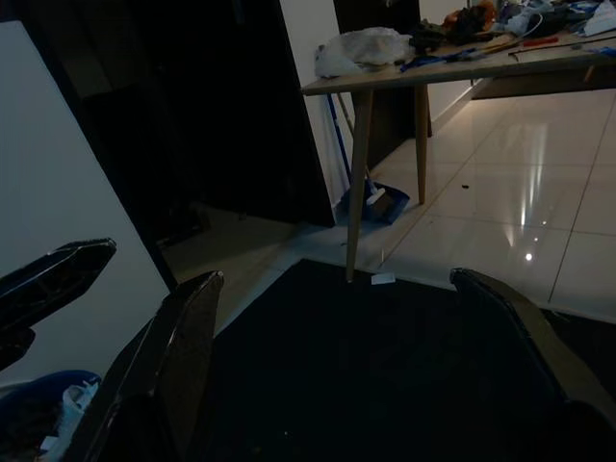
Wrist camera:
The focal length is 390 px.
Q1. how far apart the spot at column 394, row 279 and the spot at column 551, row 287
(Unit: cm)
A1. My estimate is 42.6 centimetres.

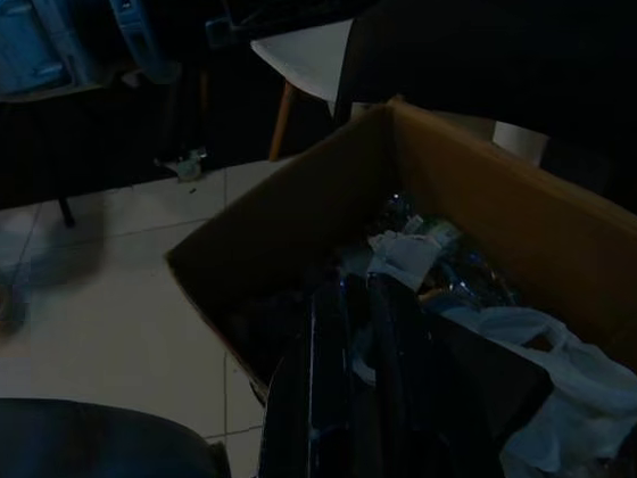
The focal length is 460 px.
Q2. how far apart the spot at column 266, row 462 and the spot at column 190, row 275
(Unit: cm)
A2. My estimate is 37.9 centimetres.

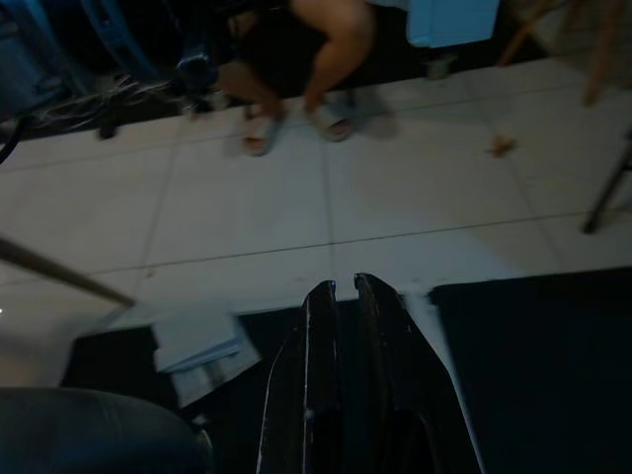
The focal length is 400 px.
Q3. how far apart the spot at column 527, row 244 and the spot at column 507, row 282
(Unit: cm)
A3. My estimate is 12.6 centimetres.

